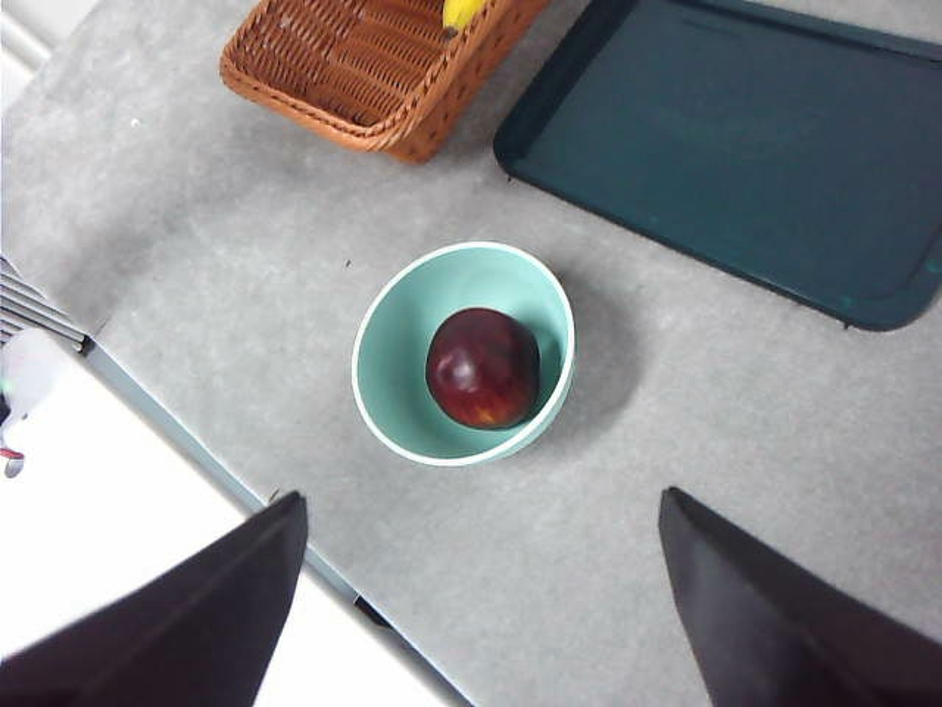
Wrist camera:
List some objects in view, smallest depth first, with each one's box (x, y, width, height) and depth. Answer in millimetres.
1. dark red apple: [425, 308, 115, 121]; 325 mm
2. mint green bowl: [352, 242, 224, 225]; 352 mm
3. dark green tray: [495, 0, 447, 330]; 364 mm
4. brown wicker basket: [221, 0, 327, 162]; 509 mm

